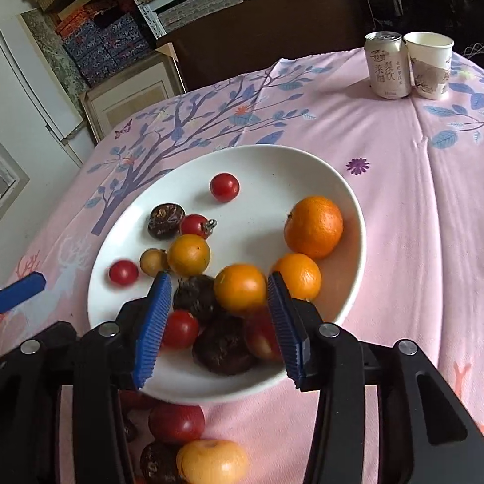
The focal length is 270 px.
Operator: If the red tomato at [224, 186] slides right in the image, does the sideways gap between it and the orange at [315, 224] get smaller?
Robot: yes
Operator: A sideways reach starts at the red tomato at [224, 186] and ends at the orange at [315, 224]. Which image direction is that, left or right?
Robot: right
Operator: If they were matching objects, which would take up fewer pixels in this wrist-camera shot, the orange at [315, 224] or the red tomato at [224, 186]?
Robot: the red tomato
